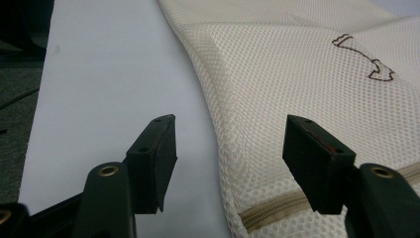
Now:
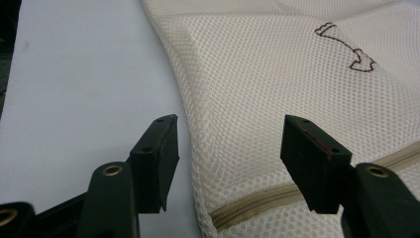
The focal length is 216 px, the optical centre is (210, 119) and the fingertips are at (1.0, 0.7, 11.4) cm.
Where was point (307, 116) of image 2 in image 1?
[329, 123]
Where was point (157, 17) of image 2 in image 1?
[182, 25]
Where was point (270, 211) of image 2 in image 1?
[301, 213]
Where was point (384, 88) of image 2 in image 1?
[406, 97]
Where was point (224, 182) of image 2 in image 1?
[253, 183]
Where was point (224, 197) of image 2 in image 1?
[254, 198]
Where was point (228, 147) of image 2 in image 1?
[254, 150]
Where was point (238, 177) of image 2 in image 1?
[266, 178]
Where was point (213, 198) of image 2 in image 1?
[243, 198]
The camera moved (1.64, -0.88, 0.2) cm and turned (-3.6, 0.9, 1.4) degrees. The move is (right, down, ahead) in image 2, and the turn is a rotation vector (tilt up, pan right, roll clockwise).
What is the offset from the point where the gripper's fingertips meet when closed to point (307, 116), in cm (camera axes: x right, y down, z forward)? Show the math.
Match in image 1: (329, 123)
Lens distortion: small
With the camera's turn undone = (329, 123) rotated by (3.6, -0.9, -1.4) degrees = (325, 107)
Parallax in x = 325 − 307 = 18 px
Pixels from centre = 325 − 210 = 115 px
Depth = (focal length × move right − pixels from centre × move ahead) ÷ parallax = (216 × 1.64 − 115 × 0.2) ÷ 18 = (354.24 − 23) ÷ 18 = 331.24 ÷ 18 = 18.4 cm
Right of the camera = (x − centre x) × depth ÷ focal length = (307 − 210) × 18.4 ÷ 216 = 8.3 cm
Down from the camera = (y − centre y) × depth ÷ focal length = (116 − 119) × 18.4 ÷ 216 = -0.3 cm
From the fingertips = (right, down, depth) − fingertips = (8.3, -0.3, 18.4) − (1.0, 0.7, 11.4) = (7.3, -1.0, 7.0) cm
Is that point where the fingertips would close? no
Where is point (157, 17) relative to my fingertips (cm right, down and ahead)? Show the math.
Match in image 1: (182, 25)
Lens distortion: small
With the camera's turn undone = (182, 25) rotated by (3.6, -0.9, -1.4) degrees = (175, 9)
Parallax in x = 175 − 157 = 18 px
Pixels from centre = 175 − 210 = -35 px
Depth = (focal length × move right − pixels from centre × move ahead) ÷ parallax = (216 × 1.64 − (-35) × 0.2) ÷ 18 = (354.24 − (-7)) ÷ 18 = 361.24 ÷ 18 = 20.1 cm
Right of the camera = (x − centre x) × depth ÷ focal length = (157 − 210) × 20.1 ÷ 216 = -4.9 cm
Down from the camera = (y − centre y) × depth ÷ focal length = (17 − 119) × 20.1 ÷ 216 = -9.5 cm
From the fingertips = (right, down, depth) − fingertips = (-4.9, -9.5, 20.1) − (1.0, 0.7, 11.4) = (-5.9, -10.2, 8.7) cm
Is that point where the fingertips would close? no
